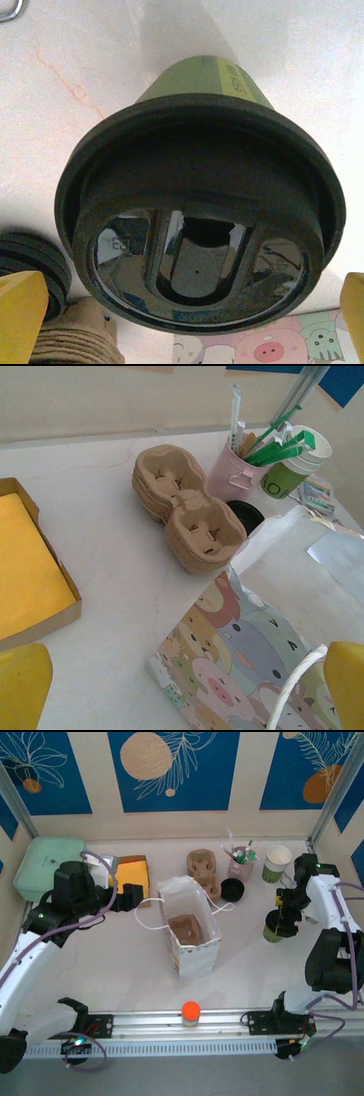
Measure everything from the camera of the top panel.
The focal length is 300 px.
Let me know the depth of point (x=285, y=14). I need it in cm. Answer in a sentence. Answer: From the lens, point (x=285, y=14) is about 14.9 centimeters away.
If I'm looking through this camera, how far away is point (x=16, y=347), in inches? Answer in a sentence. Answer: Point (x=16, y=347) sits 3.2 inches from the camera.
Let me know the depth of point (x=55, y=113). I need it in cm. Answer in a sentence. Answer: Measured from the camera, point (x=55, y=113) is 19.4 centimeters away.
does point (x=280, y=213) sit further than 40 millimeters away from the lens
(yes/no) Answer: Yes
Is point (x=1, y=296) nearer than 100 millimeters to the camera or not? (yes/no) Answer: Yes
